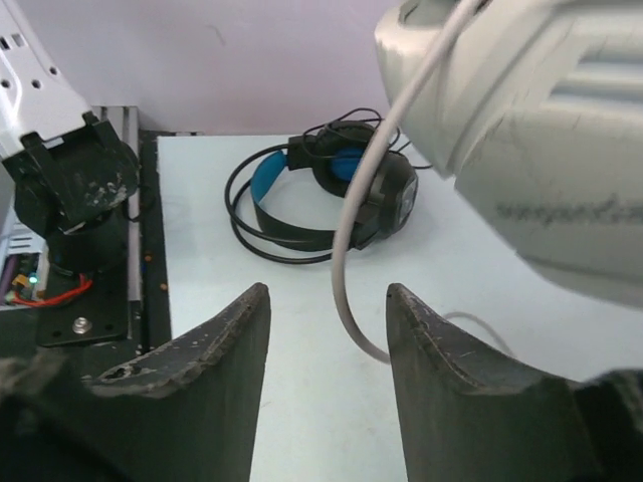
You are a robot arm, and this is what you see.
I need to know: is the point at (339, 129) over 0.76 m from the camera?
no
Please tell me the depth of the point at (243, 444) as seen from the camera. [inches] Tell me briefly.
The depth of the point at (243, 444) is 4.2 in.
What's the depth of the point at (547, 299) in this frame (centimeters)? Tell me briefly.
The point at (547, 299) appears at a camera distance of 50.5 cm.
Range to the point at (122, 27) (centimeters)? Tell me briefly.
The depth of the point at (122, 27) is 57.8 cm.
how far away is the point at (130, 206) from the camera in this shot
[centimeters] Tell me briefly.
From the lens, the point at (130, 206) is about 49.8 cm away.
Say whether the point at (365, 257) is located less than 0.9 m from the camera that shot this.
yes
